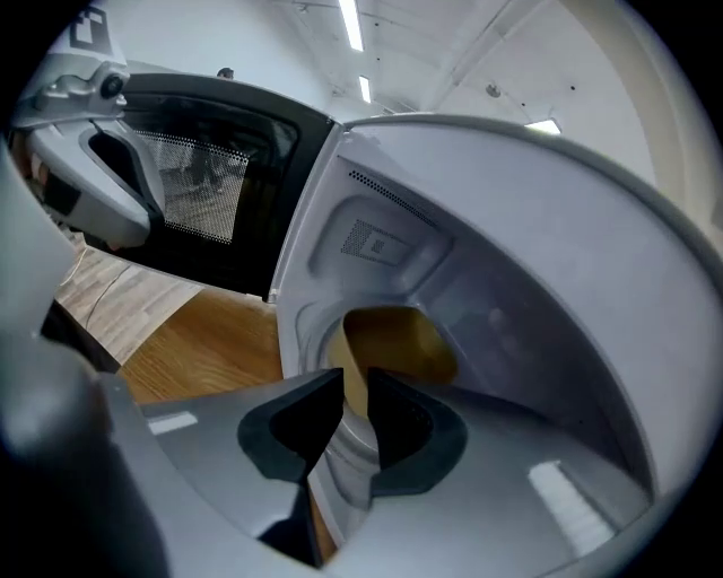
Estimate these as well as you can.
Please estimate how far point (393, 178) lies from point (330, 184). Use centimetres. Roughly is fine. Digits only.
10

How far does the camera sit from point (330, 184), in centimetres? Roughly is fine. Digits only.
15

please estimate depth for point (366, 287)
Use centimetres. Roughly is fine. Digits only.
30

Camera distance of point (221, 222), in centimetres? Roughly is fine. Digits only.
16

